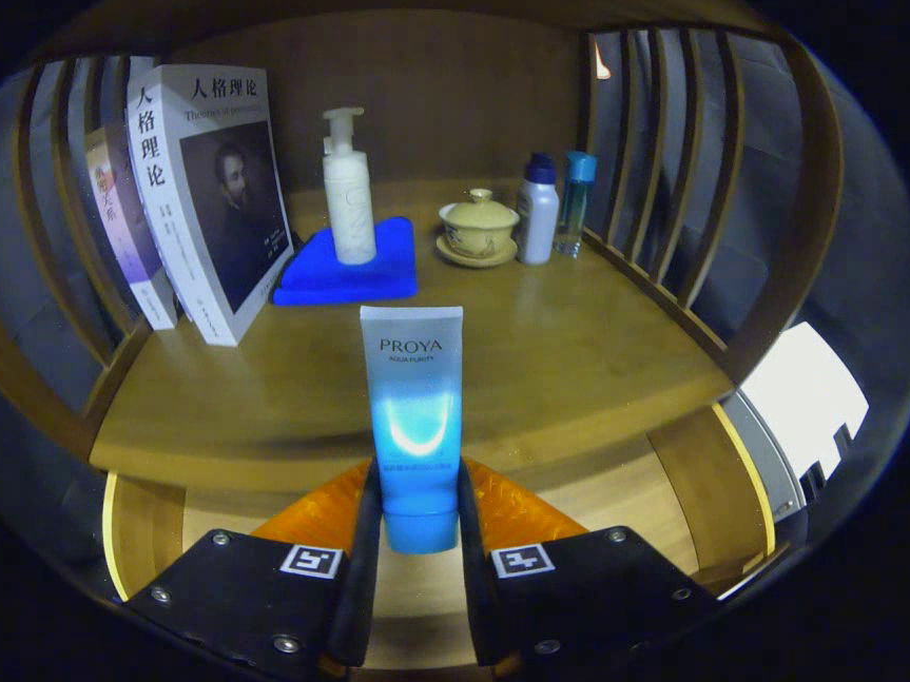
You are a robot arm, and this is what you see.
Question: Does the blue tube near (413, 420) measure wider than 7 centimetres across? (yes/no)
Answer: No

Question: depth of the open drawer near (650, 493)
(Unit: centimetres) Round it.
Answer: 24 centimetres from the camera.

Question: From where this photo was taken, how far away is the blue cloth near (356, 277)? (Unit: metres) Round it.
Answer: Estimated at 0.32 metres.

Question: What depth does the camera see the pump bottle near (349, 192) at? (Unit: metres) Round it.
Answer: 0.29 metres, roughly.

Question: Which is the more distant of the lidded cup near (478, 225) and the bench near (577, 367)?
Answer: The lidded cup is deeper.

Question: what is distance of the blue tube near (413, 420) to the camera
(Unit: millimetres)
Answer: I'd estimate 117 millimetres.

